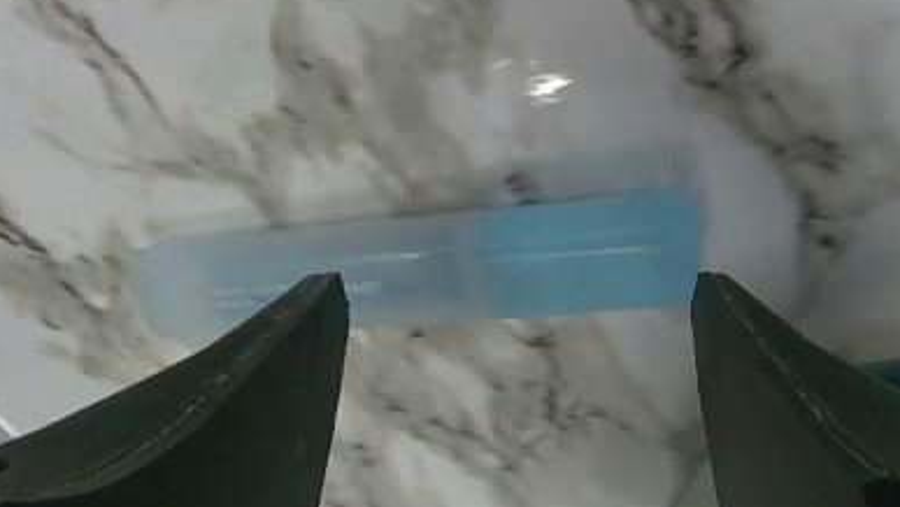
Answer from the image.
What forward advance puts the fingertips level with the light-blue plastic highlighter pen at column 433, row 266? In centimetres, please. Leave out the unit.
2.0
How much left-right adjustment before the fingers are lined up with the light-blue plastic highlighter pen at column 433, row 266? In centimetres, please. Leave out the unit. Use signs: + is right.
-1.7
